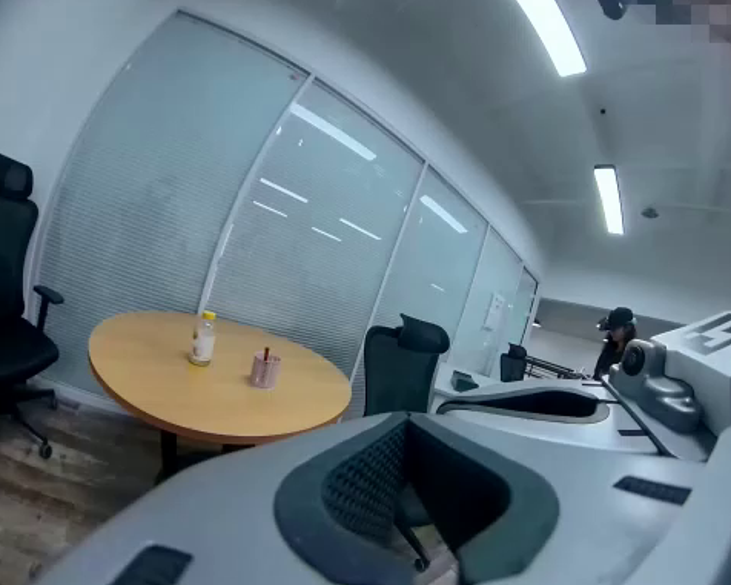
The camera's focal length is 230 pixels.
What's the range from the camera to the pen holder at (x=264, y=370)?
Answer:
Approx. 0.68 m
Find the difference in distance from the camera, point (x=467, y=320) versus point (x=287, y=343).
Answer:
Approx. 1.12 m
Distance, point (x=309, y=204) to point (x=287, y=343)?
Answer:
Approx. 0.83 m
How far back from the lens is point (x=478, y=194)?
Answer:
Approx. 2.11 m
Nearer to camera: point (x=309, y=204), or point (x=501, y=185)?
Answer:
Point (x=309, y=204)
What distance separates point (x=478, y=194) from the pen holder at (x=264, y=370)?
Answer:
Approx. 2.40 m
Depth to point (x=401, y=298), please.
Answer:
Approx. 1.88 m
